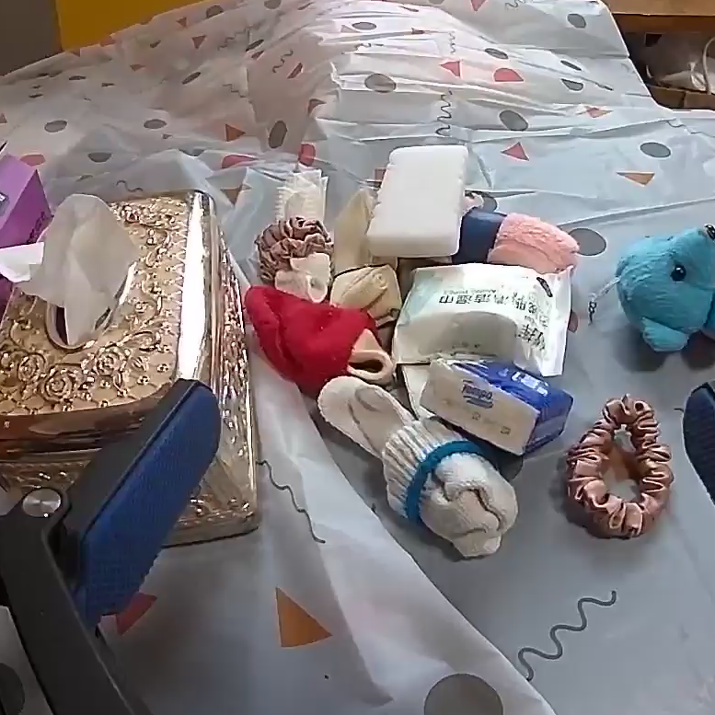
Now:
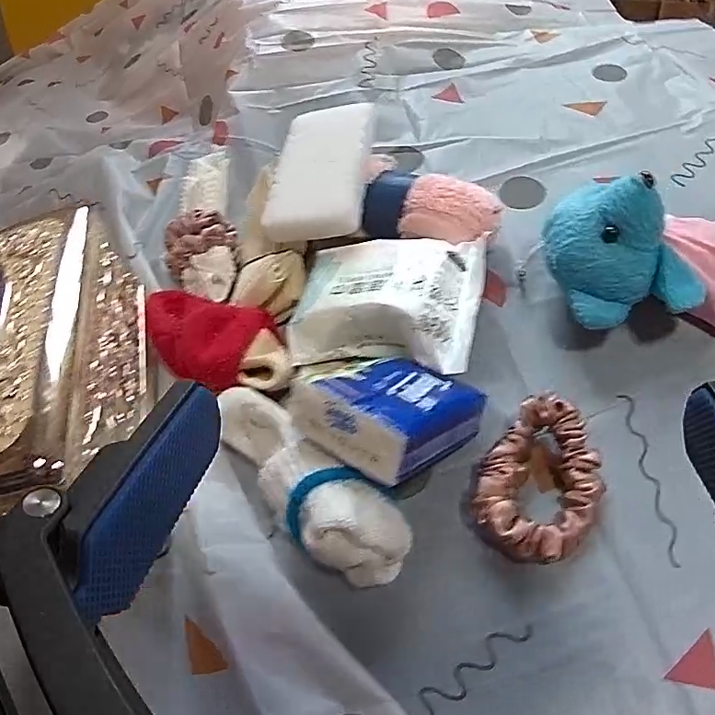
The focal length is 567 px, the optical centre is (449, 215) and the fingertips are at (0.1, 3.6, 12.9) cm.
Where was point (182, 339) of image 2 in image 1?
[287, 330]
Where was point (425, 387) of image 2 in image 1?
[534, 382]
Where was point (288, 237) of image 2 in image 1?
[386, 252]
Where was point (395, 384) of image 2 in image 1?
[512, 375]
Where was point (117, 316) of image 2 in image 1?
[233, 297]
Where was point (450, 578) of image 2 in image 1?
[545, 551]
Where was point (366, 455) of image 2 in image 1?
[497, 428]
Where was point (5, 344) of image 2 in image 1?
[138, 301]
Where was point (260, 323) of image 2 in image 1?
[364, 323]
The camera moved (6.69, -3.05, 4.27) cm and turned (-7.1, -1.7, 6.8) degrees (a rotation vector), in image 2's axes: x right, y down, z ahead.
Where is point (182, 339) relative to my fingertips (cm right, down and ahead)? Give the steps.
Match in image 1: (287, 330)
Lens distortion: too large to triangulate
Depth ≈ 27.2 cm
Right of the camera ≈ -14.2 cm
Down from the camera ≈ 6.6 cm
Offset = (right, down, depth) - fingertips = (-14.2, 6.6, 27.2) - (0.1, 3.6, 12.9) = (-14.3, 3.0, 14.3) cm
Between the fingers? no
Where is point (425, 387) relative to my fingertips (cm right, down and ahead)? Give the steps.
Match in image 1: (534, 382)
Lens distortion: small
Corrected for the turn = (534, 382) rotated by (7.1, 1.7, -6.8) degrees = (563, 297)
Shift in x = 563 - 425 = 138 px
Pixels from centre = 563 - 449 = 114 px
Depth = (focal length · move right - pixels from centre · move ahead) / shift = (567 · 6.69 - 114 · 4.27) / 138 = (3793.23 - 486.78) / 138 = 3306.45 / 138 = 24.0 cm
Right of the camera ≈ -1.1 cm
Down from the camera ≈ 7.5 cm
Offset = (right, down, depth) - fingertips = (-1.1, 7.5, 24.0) - (0.1, 3.6, 12.9) = (-1.2, 3.9, 11.1) cm
Between the fingers? no
